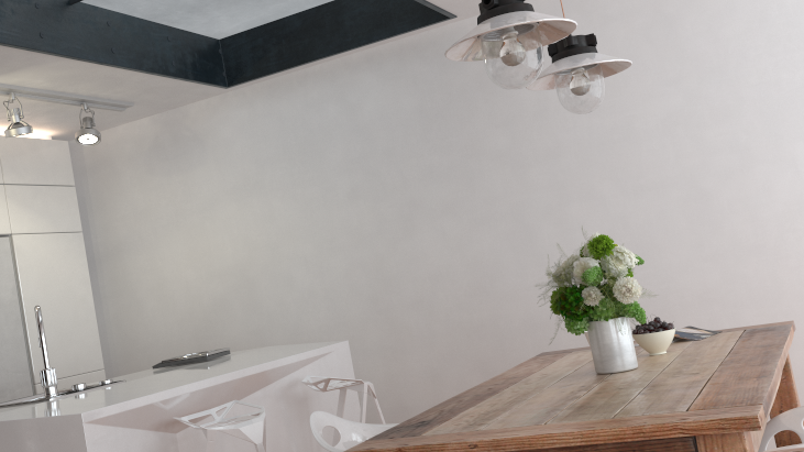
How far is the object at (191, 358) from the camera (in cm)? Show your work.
Edges: (152, 366), (229, 356)
Actual span ≈ 41.1 cm
Span in the image = √((229 - 152)² + (366 - 356)²) = 78 px
Focal length ≈ 980 px
Depth = focal length × actual span / span in the image = 980 × 41.1 / 78 = 516.4 cm
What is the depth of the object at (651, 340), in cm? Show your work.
Edges: (634, 339), (675, 333)
Actual span ≈ 14.1 cm
Span in the image = √((675 - 634)² + (339 - 333)²) = 41 px
Depth = focal length × actual span / span in the image = 980 × 14.1 / 41 = 337.0 cm
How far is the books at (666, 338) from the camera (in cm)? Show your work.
Edges: (636, 341), (717, 332)
Actual span ≈ 30.7 cm
Span in the image = √((717 - 636)² + (341 - 332)²) = 81 px
Depth = focal length × actual span / span in the image = 980 × 30.7 / 81 = 371.4 cm
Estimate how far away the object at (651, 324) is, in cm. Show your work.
Edges: (632, 331), (673, 323)
Actual span ≈ 14.2 cm
Span in the image = √((673 - 632)² + (331 - 323)²) = 42 px
Depth = focal length × actual span / span in the image = 980 × 14.2 / 42 = 331.3 cm
